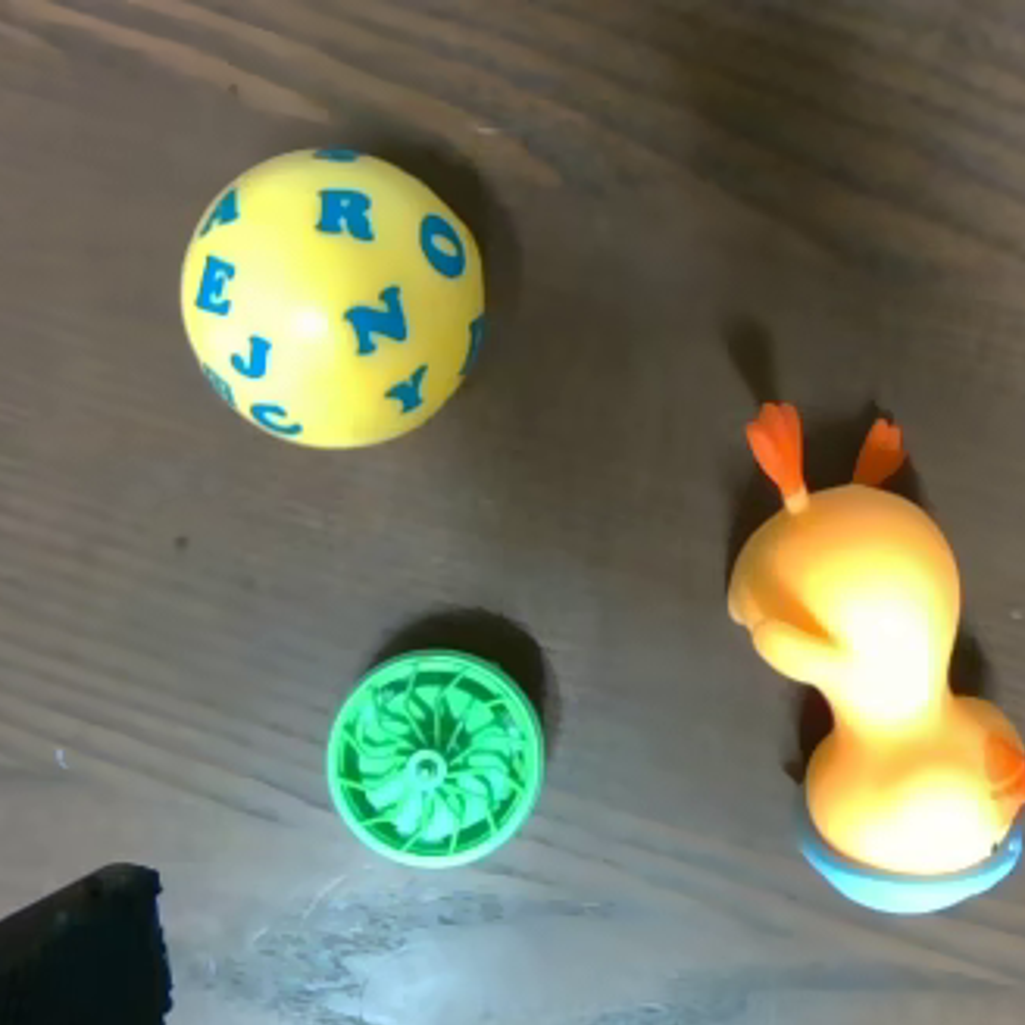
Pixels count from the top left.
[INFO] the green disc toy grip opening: 5.0 cm.
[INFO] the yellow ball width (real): 6.2 cm.
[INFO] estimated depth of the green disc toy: 24.0 cm.
